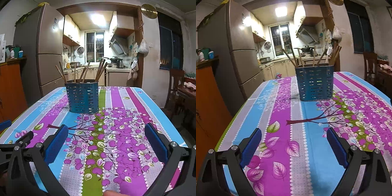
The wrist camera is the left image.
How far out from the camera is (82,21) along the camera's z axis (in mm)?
2126

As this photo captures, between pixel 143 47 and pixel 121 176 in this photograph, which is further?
pixel 143 47

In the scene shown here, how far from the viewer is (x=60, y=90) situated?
0.738 meters

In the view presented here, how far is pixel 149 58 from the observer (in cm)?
129.2

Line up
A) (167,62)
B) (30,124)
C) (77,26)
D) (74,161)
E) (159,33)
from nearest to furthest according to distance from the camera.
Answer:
(74,161)
(30,124)
(159,33)
(167,62)
(77,26)

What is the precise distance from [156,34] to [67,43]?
250.2 cm

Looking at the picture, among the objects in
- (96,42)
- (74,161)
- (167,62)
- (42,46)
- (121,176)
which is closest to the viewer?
(121,176)

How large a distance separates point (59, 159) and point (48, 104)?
0.383 m

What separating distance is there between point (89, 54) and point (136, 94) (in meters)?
3.297

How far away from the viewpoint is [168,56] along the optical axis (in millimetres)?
1310

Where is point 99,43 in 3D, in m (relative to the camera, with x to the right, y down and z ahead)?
(0.001, -2.149, 3.204)

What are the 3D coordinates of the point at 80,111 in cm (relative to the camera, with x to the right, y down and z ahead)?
(-7.9, 6.1, 41.0)

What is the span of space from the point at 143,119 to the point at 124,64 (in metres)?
2.394

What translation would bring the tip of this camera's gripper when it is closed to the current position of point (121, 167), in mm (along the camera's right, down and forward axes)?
(39, 129, 44)

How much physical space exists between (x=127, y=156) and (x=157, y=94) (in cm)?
173.0

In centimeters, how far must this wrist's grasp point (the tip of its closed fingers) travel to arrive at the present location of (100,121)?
23.4

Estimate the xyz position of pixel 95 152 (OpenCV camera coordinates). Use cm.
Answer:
(-1.0, 15.0, 22.1)

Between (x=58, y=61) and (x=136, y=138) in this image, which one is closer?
(x=136, y=138)

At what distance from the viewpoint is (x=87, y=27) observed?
2627 mm

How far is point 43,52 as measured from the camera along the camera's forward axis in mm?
810

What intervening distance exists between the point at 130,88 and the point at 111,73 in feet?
3.425

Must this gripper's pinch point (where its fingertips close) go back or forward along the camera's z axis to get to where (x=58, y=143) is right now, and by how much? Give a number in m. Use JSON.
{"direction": "back", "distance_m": 0.040}

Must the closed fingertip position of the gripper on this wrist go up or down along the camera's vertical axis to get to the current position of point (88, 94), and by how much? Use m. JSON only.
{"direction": "up", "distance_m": 0.054}

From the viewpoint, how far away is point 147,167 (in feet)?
0.513

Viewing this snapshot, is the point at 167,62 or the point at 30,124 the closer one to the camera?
the point at 30,124

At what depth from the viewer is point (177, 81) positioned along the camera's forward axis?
133.1 cm

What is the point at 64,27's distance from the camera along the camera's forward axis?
154.2cm
